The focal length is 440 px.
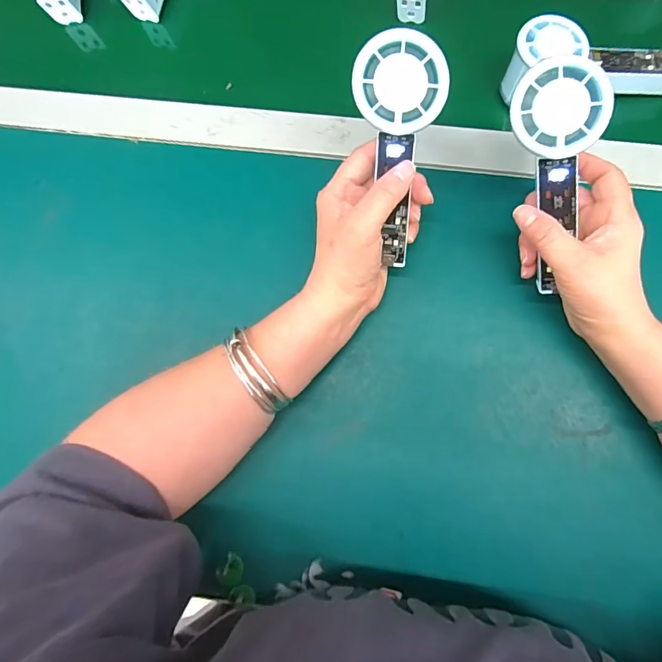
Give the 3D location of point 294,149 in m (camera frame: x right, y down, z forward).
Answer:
(-0.032, -0.165, 0.393)

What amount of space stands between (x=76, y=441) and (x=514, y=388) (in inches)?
11.89

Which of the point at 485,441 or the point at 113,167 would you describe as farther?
the point at 113,167

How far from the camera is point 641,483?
30.7 centimetres

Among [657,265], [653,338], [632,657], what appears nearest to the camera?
[653,338]

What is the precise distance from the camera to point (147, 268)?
40.3 centimetres

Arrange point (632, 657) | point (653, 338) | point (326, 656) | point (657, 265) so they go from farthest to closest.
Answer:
point (657, 265), point (632, 657), point (653, 338), point (326, 656)

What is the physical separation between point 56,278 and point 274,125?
0.745 feet

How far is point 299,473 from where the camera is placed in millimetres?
352

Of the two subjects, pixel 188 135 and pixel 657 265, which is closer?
pixel 657 265

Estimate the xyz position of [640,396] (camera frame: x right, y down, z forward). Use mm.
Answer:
(209, 44, 281)

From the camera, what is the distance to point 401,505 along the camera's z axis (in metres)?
0.337

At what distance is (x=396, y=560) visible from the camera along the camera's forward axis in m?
0.331

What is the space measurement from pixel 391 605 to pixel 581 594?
5.75 inches

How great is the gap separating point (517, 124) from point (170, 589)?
0.326 metres

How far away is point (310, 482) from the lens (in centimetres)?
35.1

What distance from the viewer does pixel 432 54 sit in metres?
0.240

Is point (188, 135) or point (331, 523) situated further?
point (188, 135)

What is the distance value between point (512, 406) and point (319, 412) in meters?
0.148

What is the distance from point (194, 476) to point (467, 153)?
0.326 metres

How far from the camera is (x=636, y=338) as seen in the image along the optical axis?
0.263 metres

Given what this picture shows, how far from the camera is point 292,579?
1.140 ft

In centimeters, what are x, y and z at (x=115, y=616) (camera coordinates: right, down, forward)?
(-8.7, 11.6, 21.6)
